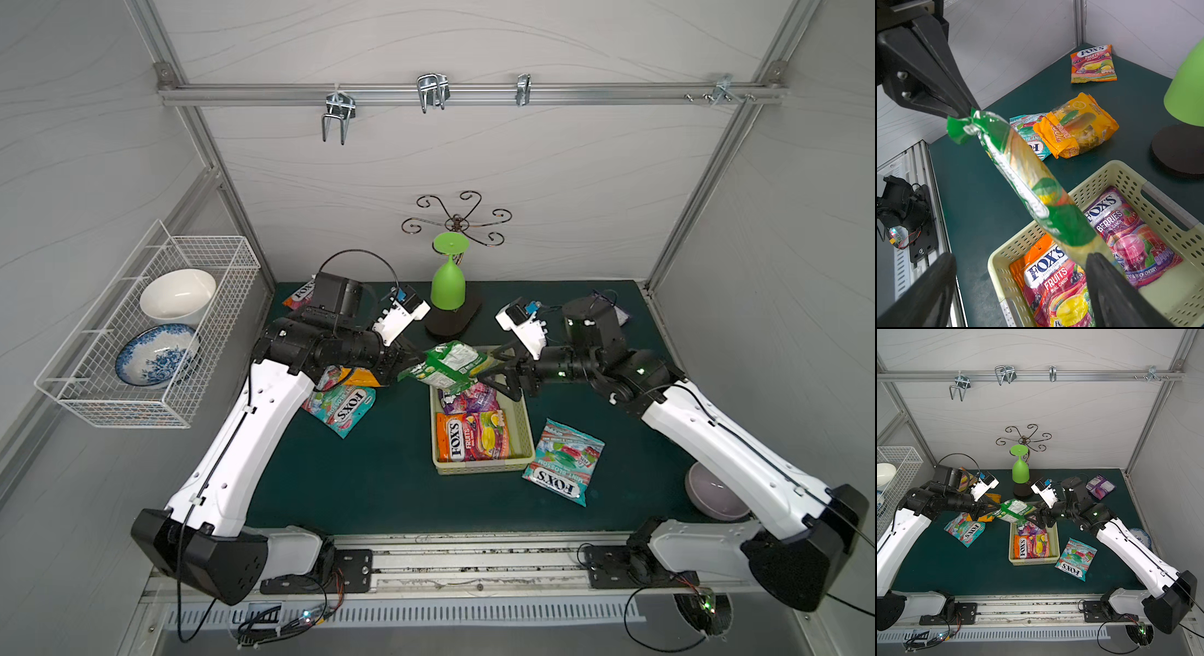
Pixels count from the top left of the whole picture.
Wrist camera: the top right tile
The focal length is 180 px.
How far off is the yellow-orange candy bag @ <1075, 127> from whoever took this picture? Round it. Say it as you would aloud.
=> forty-six centimetres
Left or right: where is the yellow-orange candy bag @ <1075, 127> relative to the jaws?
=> right
